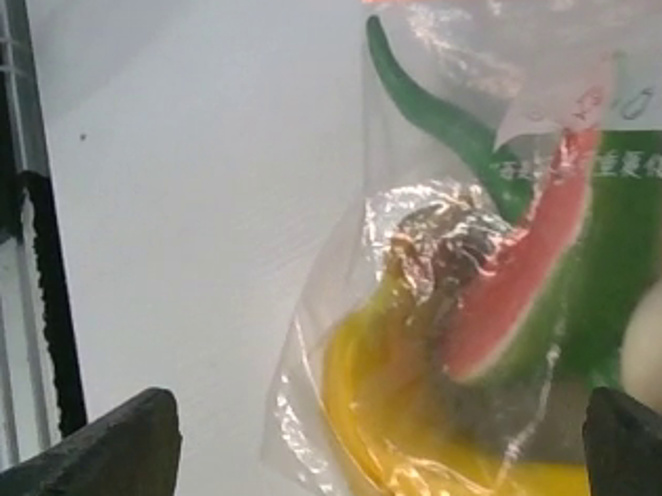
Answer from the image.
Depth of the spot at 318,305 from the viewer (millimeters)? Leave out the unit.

412

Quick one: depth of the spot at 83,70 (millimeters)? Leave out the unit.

573

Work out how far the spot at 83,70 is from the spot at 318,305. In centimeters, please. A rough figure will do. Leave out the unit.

27

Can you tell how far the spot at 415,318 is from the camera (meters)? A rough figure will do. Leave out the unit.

0.33

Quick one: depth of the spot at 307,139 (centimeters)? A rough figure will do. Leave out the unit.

45

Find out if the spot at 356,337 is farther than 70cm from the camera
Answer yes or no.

No

